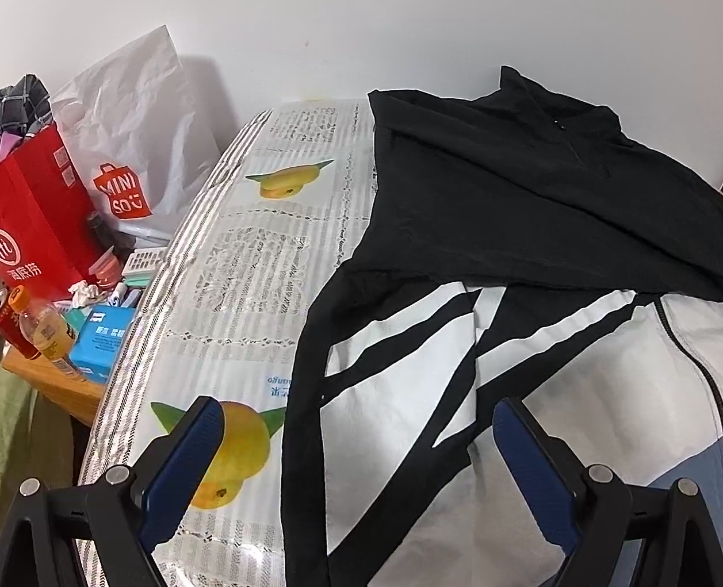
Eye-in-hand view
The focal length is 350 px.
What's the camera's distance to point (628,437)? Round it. Roughly 6 inches
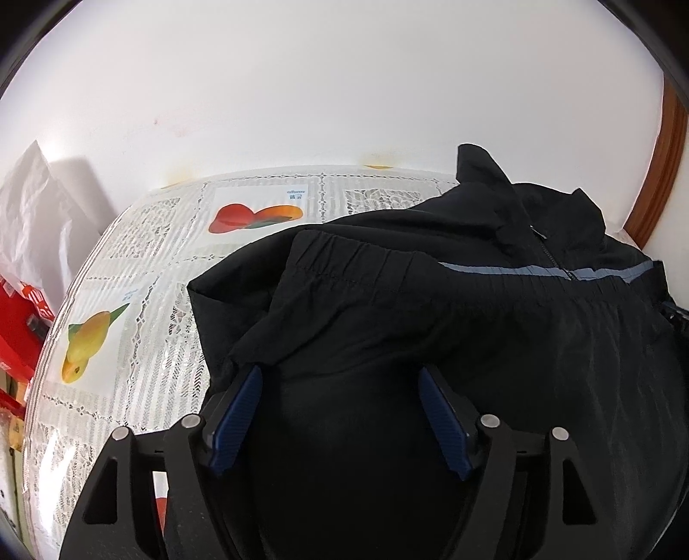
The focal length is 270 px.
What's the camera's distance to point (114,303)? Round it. Roughly 6 inches
